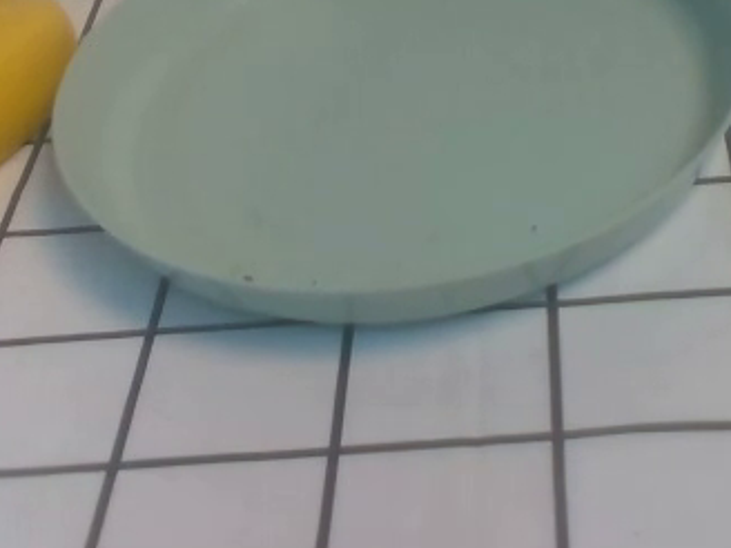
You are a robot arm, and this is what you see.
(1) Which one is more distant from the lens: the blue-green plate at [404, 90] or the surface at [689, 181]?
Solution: The blue-green plate at [404, 90]
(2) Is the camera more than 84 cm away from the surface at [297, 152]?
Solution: No
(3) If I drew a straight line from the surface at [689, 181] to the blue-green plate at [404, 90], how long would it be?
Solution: 9.6 cm
